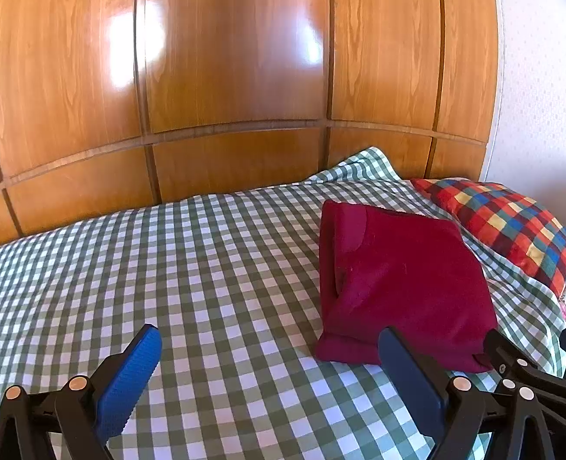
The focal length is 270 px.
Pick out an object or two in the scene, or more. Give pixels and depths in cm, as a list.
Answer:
- green-and-white checked bedspread [192, 277]: 33.4 cm
- folded dark red garment [405, 285]: 24.1 cm

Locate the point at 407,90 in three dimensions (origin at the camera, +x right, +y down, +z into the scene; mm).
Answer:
(349, -398, 620)

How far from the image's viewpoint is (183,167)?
1.805 ft

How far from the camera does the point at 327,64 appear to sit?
1.745 ft

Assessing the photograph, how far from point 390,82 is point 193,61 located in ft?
1.599

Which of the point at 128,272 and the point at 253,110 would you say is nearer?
the point at 128,272

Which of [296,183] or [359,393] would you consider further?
[296,183]

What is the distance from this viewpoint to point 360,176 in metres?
0.681

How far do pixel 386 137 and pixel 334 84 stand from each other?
0.220 meters

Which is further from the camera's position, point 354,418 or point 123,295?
point 123,295

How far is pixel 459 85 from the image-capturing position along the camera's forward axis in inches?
25.76

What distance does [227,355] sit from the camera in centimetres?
24.1

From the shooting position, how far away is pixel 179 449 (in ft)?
0.491

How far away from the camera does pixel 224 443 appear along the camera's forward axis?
160mm

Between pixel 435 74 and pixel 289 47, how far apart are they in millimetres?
469

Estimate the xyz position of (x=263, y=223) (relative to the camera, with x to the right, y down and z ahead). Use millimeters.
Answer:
(-33, -11, 460)

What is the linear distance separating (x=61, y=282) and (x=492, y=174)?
4.604 feet

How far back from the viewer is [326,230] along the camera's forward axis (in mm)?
354
